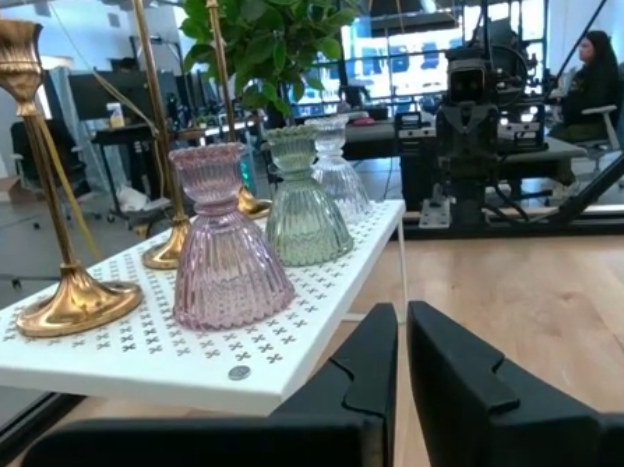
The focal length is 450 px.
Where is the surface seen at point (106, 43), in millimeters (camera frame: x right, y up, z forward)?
(-2270, 2116, 5263)

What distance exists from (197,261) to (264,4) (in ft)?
1.274

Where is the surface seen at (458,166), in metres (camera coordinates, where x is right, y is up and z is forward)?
(0.236, 0.108, 0.709)

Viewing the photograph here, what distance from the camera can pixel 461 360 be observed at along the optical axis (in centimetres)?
7.1

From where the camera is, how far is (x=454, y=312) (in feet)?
1.631

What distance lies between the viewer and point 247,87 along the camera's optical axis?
1.974 feet

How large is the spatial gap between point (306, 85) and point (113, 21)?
5567 mm

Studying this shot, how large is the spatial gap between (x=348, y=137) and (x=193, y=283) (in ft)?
3.087

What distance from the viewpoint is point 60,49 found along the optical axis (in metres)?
4.990

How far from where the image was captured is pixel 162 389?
7.83 inches

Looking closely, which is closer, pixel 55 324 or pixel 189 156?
pixel 189 156

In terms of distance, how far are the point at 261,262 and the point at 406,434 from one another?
0.611 ft

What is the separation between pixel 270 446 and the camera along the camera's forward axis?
1.39 inches

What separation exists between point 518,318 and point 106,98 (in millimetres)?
4661

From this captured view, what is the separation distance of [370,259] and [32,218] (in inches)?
224.57

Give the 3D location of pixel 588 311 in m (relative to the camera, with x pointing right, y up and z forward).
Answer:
(0.297, -0.084, 0.456)

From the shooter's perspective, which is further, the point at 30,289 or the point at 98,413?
the point at 30,289

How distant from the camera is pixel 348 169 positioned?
418 mm

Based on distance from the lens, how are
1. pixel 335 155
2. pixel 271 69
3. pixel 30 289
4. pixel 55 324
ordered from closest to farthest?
pixel 55 324
pixel 335 155
pixel 271 69
pixel 30 289

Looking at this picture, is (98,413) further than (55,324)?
Yes

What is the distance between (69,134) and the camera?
15.772 ft

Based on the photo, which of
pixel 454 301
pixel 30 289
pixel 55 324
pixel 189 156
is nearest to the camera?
pixel 189 156

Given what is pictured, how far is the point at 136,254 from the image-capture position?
0.390 m
